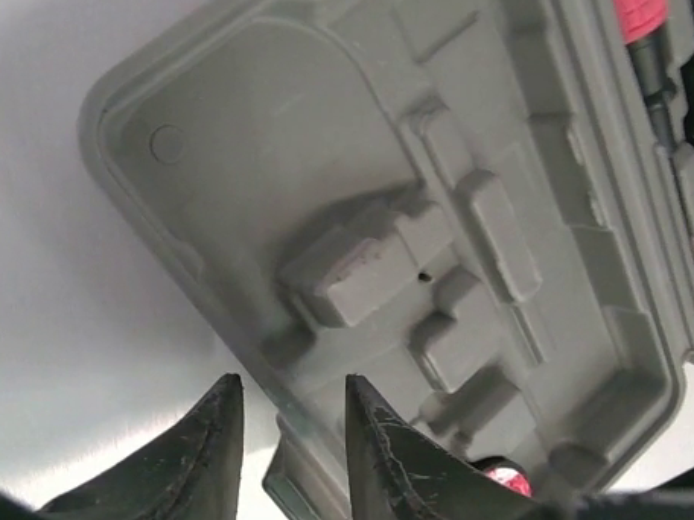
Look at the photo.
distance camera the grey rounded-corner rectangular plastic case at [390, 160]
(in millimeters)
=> roughly 153 mm
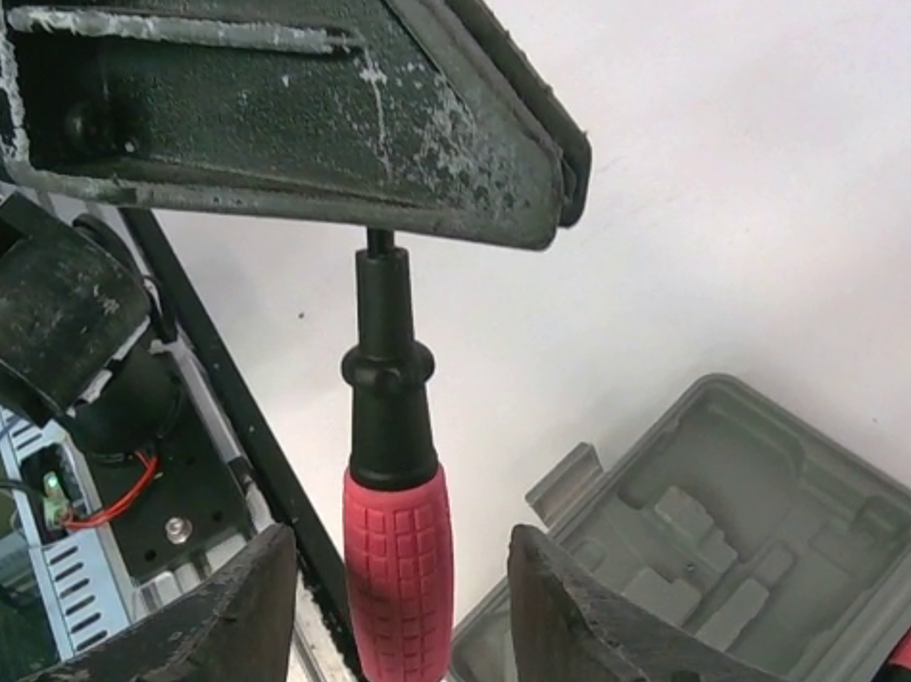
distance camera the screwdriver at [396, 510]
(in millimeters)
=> roughly 132 mm
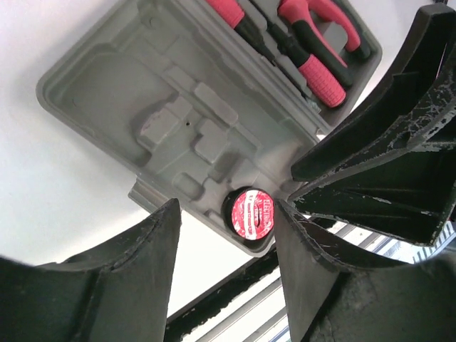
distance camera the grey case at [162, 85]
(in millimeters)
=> roughly 215 mm
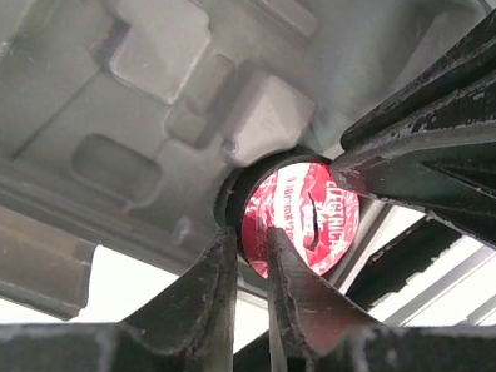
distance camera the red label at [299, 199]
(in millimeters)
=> roughly 152 mm
